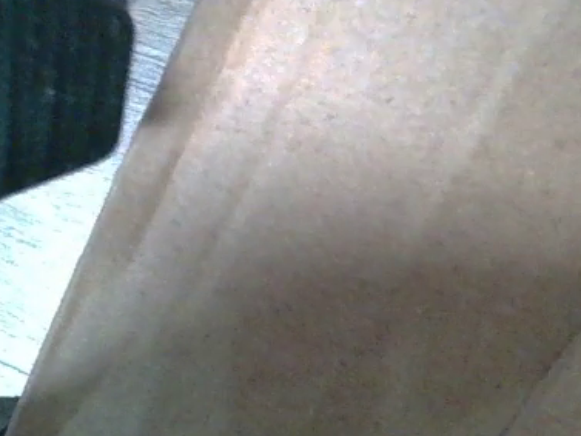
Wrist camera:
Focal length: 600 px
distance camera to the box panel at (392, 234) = 2.4 inches
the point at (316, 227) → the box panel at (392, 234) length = 0.3 inches
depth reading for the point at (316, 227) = 2.4 inches
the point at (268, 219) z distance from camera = 2.4 inches
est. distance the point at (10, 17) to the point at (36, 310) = 5.9 inches
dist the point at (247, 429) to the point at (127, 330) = 0.7 inches
